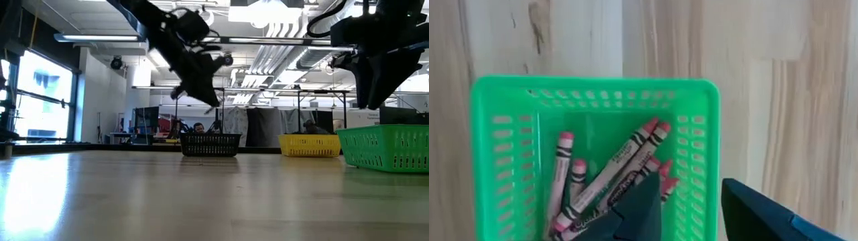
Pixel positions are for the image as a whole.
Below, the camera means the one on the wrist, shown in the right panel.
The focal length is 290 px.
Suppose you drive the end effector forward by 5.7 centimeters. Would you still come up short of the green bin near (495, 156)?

nope

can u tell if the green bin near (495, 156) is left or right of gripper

Hmm, left.

